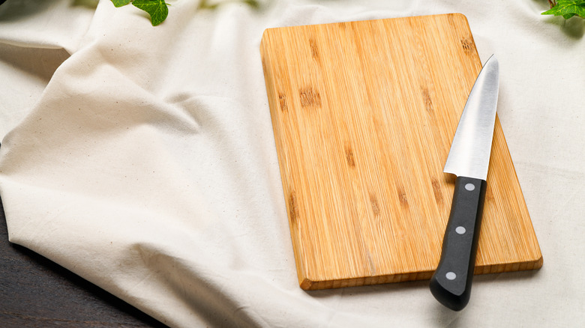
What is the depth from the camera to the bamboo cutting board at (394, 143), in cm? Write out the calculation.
Edge pixels: (378, 19), (423, 279)
True size across the view ≈ 24.4 cm
Size in pixels = √((423 − 378)² + (279 − 19)²) = 264 px
Focal length ≈ 1500 px
Distance = focal length × true size ÷ size in pixels = 1500 × 24.4 ÷ 264 = 138.6 cm
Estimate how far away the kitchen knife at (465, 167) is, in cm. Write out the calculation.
Edge pixels: (489, 58), (452, 310)
True size across the view ≈ 22.7 cm
Size in pixels = √((489 − 452)² + (310 − 58)²) = 255 px
Distance = focal length × true size ÷ size in pixels = 1500 × 22.7 ÷ 255 = 133.5 cm
